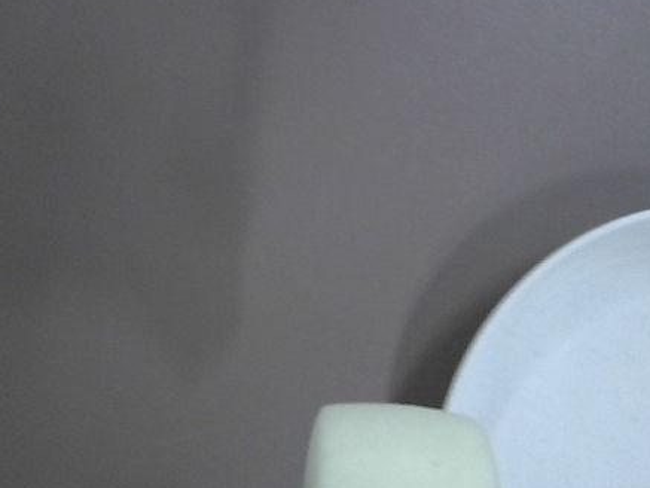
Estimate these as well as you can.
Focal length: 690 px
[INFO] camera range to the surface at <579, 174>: 26.4 cm.
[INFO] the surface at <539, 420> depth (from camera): 25.2 cm.
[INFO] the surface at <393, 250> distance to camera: 25.3 cm.
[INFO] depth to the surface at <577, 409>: 25.4 cm.
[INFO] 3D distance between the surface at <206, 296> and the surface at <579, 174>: 14.8 cm.
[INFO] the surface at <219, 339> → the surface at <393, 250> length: 7.0 cm.
